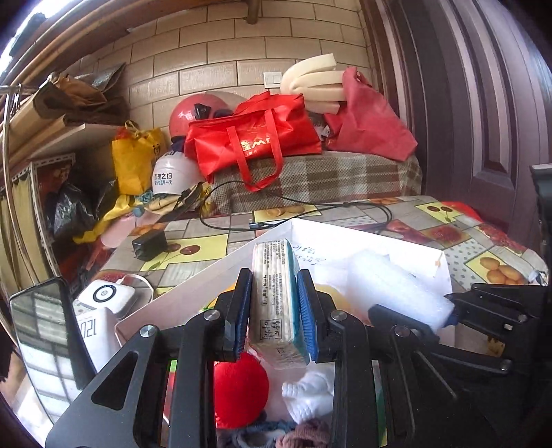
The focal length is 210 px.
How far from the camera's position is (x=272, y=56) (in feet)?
2.474

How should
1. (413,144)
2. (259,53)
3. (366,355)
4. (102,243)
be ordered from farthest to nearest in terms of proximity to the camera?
(259,53) → (102,243) → (413,144) → (366,355)

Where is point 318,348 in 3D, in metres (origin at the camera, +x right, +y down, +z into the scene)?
(0.016, 0.043, 0.064)

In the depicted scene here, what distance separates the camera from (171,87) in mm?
746

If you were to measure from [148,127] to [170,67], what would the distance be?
1.035ft

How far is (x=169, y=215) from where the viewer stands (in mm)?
633

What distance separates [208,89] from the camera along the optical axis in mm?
779

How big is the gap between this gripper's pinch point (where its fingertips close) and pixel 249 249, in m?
0.151

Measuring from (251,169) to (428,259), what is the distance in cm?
49.8

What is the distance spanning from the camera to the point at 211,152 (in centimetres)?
56.5

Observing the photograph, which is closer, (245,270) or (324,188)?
(245,270)

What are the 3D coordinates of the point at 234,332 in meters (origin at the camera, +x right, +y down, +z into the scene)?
(-0.014, 0.039, 0.070)

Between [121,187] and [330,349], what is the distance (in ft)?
2.791

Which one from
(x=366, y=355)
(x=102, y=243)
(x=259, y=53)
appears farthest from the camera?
(x=259, y=53)

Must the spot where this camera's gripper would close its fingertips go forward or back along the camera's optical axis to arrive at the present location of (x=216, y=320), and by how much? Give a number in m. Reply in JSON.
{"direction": "back", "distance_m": 0.057}

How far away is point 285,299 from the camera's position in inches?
3.92

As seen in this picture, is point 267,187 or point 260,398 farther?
point 267,187

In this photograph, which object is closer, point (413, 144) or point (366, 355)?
point (366, 355)

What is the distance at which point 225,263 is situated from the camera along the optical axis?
0.246m

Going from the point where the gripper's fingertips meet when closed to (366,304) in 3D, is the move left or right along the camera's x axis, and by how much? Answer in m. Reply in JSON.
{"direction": "right", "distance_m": 0.070}

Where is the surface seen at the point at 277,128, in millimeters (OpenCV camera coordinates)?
(12, -275, 555)

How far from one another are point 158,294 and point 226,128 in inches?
19.70

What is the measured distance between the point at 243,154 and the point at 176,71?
658 millimetres

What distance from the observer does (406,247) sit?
247 millimetres

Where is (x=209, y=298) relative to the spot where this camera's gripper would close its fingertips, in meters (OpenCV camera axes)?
(-0.073, 0.049, 0.096)

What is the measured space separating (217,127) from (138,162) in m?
0.322

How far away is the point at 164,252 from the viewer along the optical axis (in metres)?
0.371
